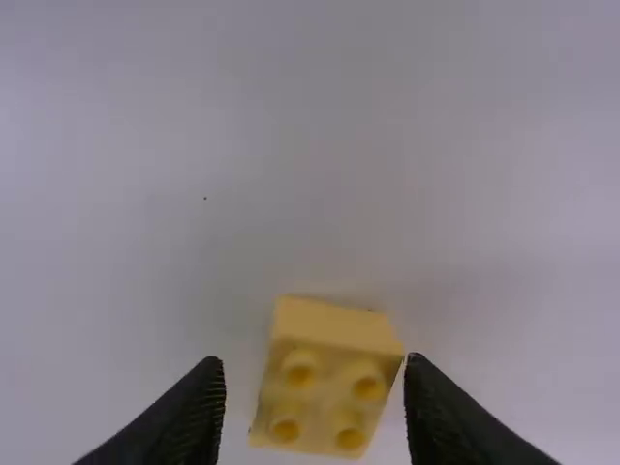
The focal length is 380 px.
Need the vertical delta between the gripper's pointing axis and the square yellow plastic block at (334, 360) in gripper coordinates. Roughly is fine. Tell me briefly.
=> 0.01 m up in the wrist view.
